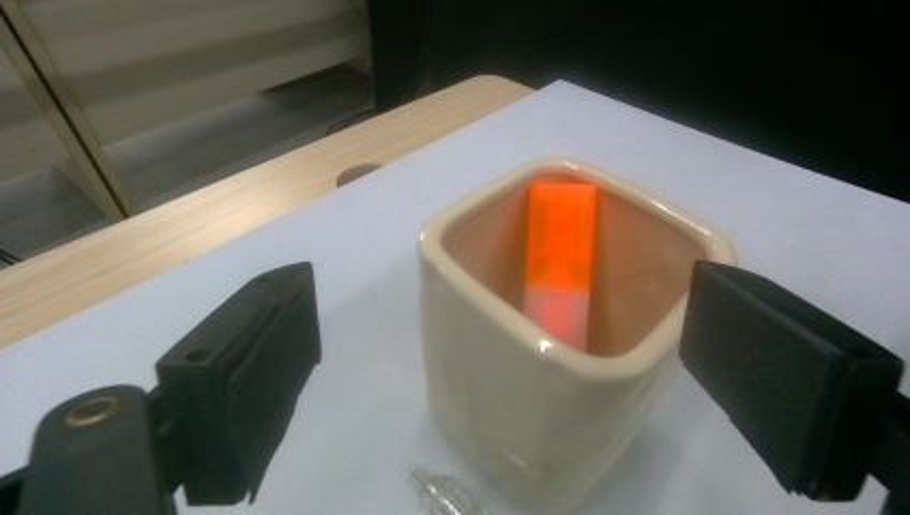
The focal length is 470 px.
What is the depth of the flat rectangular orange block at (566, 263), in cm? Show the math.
True size ≈ 2.5 cm
Endpoints: (524, 260), (591, 265)
Size in pixels = √((591 − 524)² + (265 − 260)²) = 67 px
Depth = focal length × true size / size in pixels = 470 × 2.5 / 67 = 17.5 cm
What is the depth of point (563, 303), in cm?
18.1
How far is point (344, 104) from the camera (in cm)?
192.2
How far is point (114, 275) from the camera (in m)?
0.308
